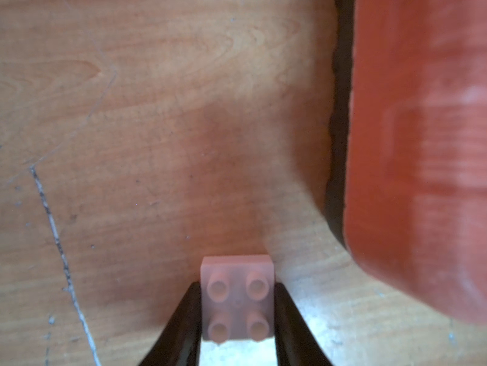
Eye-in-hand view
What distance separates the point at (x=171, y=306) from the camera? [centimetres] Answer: 9.4 centimetres
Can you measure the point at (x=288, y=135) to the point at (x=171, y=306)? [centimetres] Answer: 9.0 centimetres
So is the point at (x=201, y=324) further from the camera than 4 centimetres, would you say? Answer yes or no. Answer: Yes
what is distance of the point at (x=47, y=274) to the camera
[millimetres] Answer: 89 millimetres
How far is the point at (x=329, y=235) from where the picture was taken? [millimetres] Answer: 97 millimetres
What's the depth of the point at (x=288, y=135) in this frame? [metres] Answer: 0.093 metres
